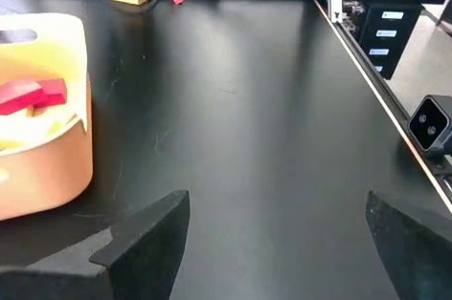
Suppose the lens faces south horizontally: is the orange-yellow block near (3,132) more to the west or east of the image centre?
east
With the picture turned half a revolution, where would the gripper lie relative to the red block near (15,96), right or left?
left
